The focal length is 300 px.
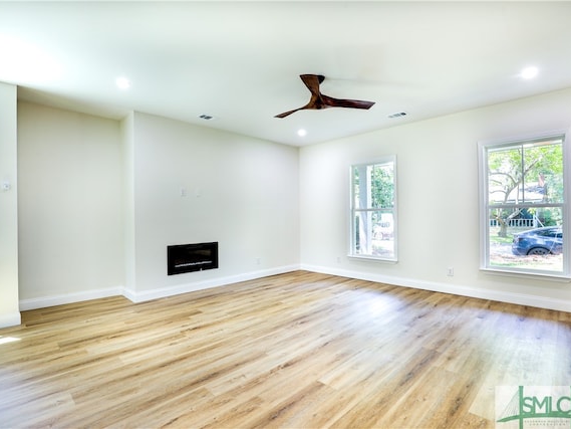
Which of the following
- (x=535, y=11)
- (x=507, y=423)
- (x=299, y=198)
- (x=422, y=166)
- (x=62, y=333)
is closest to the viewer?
(x=507, y=423)

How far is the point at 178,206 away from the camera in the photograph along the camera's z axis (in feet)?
15.4

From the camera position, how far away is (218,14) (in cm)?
220

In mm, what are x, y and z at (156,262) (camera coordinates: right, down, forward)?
(-1943, 723, 4409)

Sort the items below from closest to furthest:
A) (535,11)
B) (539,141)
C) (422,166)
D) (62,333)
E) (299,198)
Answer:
1. (535,11)
2. (62,333)
3. (539,141)
4. (422,166)
5. (299,198)

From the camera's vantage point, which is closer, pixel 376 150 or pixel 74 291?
pixel 74 291

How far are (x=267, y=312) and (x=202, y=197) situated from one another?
2304 millimetres

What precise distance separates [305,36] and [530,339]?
3501 mm

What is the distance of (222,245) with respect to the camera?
5.23m

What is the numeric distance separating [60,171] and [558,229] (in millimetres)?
6623

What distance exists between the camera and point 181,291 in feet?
15.2

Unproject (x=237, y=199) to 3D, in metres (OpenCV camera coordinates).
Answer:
(-0.90, -0.28, 5.48)

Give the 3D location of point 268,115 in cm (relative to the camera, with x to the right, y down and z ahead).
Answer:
(-26, -148, 444)

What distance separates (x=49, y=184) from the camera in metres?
4.00

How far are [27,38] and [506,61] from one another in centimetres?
433

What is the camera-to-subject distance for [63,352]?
104 inches

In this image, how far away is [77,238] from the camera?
4.22 metres

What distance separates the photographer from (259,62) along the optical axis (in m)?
2.89

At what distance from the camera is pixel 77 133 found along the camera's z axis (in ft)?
13.9

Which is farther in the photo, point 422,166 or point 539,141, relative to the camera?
point 422,166

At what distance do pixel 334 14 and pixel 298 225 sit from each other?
4.72 meters

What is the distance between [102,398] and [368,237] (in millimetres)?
4687
